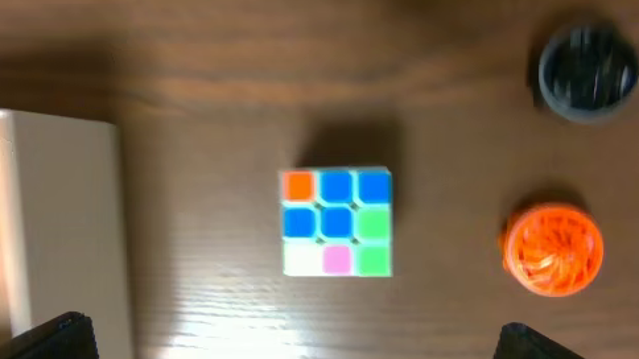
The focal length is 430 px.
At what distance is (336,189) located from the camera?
0.222 metres

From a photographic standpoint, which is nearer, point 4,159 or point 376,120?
point 4,159

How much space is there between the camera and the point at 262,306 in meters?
0.283

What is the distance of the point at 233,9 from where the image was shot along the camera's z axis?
0.902 feet

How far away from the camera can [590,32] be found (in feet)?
0.811

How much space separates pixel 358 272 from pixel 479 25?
0.168 meters

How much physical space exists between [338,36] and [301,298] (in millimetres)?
171

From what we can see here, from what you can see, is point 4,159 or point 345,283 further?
point 345,283

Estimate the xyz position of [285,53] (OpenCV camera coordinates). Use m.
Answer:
(-0.022, -0.080, 0.275)

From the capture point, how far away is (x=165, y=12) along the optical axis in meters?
0.277

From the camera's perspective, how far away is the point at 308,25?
27.4cm

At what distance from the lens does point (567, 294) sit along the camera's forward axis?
0.825 feet

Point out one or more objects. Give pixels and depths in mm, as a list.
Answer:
- black round cap (588, 69): 249 mm
- colourful puzzle cube (337, 221): 222 mm

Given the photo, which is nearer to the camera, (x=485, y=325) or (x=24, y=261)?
(x=24, y=261)

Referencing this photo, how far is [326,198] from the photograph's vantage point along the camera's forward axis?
0.222 metres

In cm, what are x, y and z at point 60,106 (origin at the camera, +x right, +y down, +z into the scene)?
(-17.7, -5.0, 28.2)

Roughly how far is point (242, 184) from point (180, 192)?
4.3cm

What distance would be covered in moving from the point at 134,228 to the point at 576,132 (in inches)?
11.42
